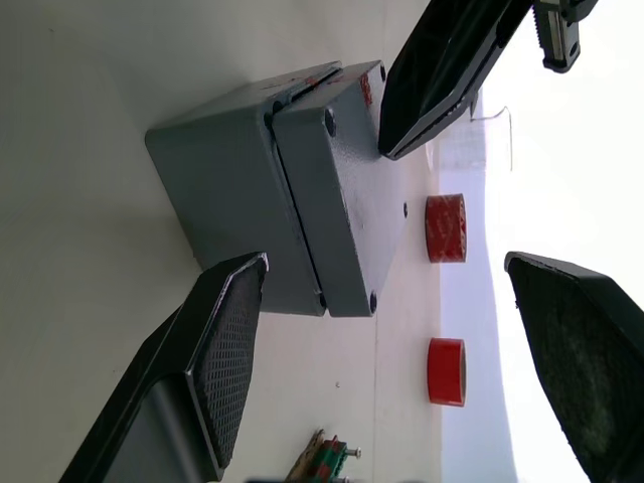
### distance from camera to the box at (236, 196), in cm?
Depth: 11.0 cm.

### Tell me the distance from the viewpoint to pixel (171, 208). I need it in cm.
Estimated at 11.9 cm.

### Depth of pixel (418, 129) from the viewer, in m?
The depth is 0.136 m.

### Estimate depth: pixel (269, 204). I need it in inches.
I'd say 4.2 in.

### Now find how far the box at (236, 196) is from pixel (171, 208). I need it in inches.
Straight line: 0.9 in.

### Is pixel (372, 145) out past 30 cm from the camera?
nope

